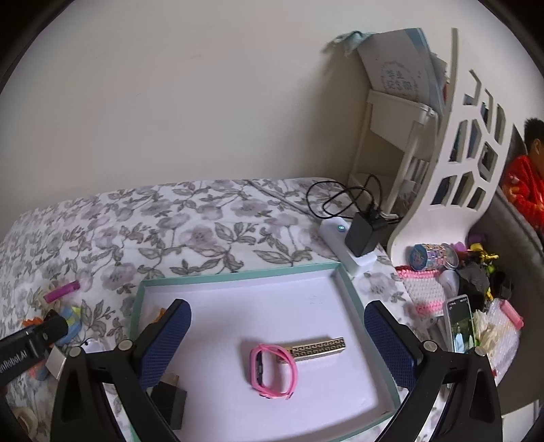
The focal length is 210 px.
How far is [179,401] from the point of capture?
0.492ft

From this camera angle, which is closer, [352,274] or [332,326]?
[332,326]

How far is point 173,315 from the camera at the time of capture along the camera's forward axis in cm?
8.5

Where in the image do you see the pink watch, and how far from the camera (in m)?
(272,371), 0.208 m

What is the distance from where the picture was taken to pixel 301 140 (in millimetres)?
514

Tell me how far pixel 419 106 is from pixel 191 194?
533mm

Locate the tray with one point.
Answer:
(238, 272)

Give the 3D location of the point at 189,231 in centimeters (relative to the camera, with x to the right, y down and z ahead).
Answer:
(-15.9, -1.6, 36.4)

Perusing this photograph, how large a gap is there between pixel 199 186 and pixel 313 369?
17.91 inches

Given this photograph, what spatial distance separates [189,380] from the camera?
0.186 metres

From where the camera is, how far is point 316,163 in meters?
0.566

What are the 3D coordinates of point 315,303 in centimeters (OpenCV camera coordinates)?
(5.5, 8.9, 28.1)

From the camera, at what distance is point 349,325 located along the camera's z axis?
0.257 meters

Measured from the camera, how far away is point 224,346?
0.736 feet

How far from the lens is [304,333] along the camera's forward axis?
0.247 m

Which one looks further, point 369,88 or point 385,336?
point 369,88

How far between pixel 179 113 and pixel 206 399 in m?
0.558

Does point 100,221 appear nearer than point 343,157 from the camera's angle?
Yes

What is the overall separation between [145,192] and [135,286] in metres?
0.290
